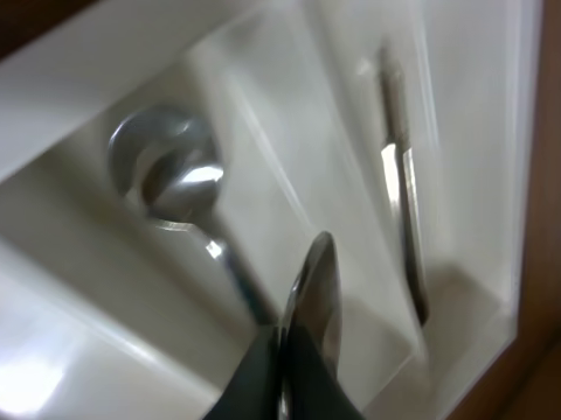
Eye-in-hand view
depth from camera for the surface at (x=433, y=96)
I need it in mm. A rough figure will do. 237 millimeters
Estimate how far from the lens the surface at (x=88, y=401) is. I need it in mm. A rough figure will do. 181 millimeters
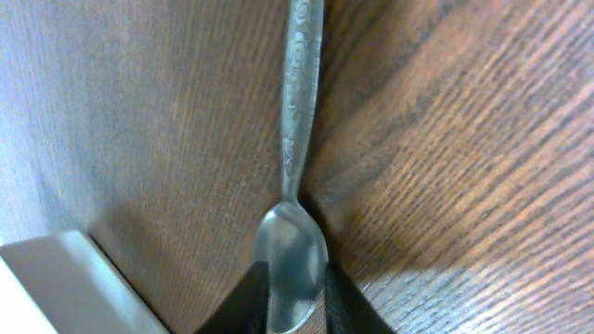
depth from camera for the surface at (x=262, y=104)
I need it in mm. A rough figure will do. 88 millimeters
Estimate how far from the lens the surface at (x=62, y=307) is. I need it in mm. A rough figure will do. 163 millimeters
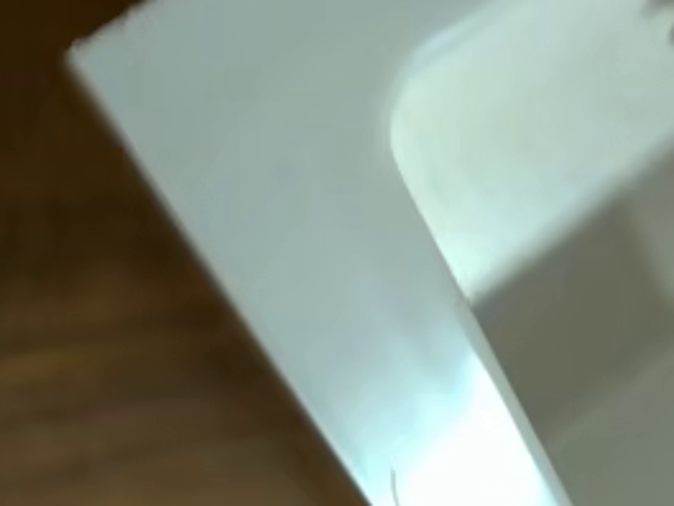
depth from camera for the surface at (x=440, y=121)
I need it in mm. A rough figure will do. 120 millimeters
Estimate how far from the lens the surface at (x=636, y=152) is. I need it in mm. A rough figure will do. 136 millimeters
